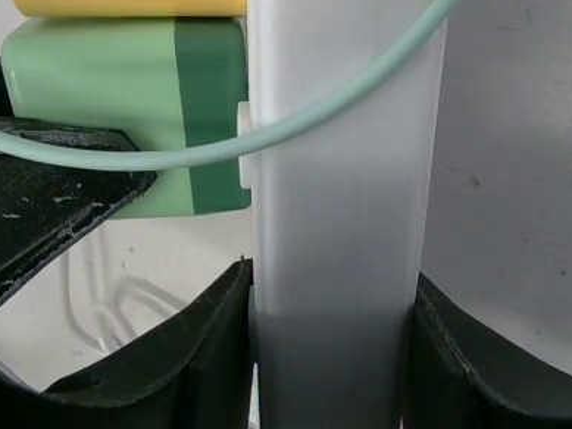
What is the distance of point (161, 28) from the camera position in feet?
0.353

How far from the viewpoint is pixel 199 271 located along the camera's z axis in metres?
0.250

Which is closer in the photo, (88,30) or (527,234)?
(88,30)

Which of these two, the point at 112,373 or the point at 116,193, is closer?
the point at 112,373

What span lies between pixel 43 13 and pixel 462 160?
0.332ft

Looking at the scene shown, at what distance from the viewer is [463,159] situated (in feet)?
0.484

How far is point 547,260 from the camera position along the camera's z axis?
0.141 m

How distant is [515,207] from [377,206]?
6.2 centimetres

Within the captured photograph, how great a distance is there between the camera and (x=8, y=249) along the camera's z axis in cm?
11.6

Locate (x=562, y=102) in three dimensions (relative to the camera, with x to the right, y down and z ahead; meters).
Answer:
(0.063, -0.025, 0.126)

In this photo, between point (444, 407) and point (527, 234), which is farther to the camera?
point (527, 234)

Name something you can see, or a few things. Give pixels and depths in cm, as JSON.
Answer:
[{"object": "white power strip", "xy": [343, 213], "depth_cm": 9.8}]

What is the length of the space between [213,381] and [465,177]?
0.303 ft

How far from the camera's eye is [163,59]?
0.108 metres

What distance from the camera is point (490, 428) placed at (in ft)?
0.197

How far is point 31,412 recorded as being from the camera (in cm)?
4.0

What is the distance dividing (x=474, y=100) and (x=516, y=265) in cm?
4.4

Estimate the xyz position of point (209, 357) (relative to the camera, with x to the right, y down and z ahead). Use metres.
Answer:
(-0.011, 0.021, 0.087)
